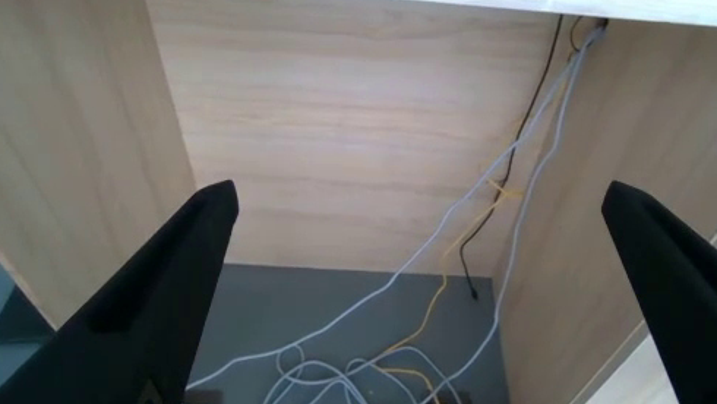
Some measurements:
foreground pick, the point at 714,43 vs the point at 413,297:
The point at 714,43.
deeper object, the point at 13,19 vs the point at 243,229:
The point at 243,229.
the point at 22,18 depth:
59 cm.
viewer distance to the point at 476,261:
126 cm.
depth to the point at 316,274:
131 cm.
distance between the point at 13,19 and the point at 413,297:
98 cm.
dist the point at 22,18 to the point at 243,229:
72 cm.
